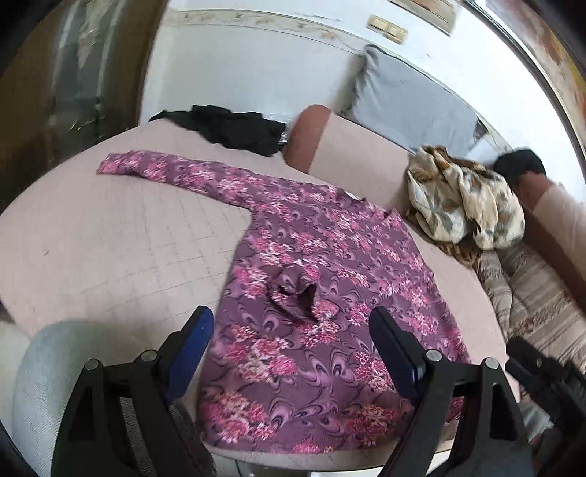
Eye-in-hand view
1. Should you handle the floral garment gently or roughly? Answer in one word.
Gently
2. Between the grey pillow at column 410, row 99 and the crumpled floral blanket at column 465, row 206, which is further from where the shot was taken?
the grey pillow
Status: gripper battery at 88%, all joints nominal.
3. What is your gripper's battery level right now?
My gripper's battery is at 88%.
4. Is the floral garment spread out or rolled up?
Spread out
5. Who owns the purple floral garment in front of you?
Can't tell from the photo.
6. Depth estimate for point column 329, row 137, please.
roughly 652 mm
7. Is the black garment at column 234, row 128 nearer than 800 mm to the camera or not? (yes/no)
yes
